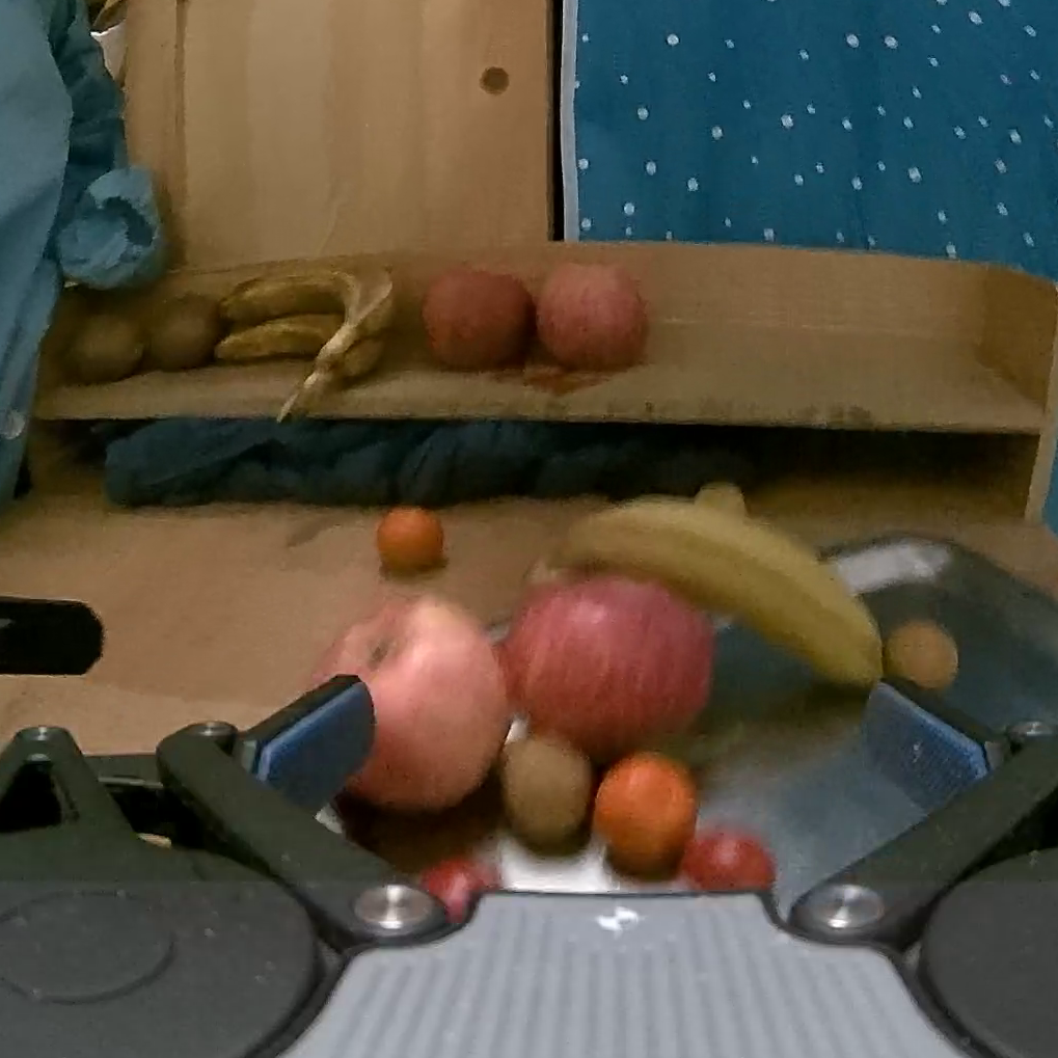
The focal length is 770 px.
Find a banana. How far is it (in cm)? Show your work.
Position in the image: (747, 571)
Edges: (592, 514), (880, 638)
Span in the image = sqrt((880 - 592)^2 + (638 - 514)^2) = 314 px
Physical span: about 11.5 cm
Distance from the camera = focal length * physical span / span in the image = 770 * 11.5 / 314 = 28.2 cm
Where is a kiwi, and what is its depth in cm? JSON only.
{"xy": [187, 327], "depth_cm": 46.1}
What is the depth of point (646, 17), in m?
0.418
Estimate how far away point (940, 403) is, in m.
0.399
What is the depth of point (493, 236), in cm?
48.6
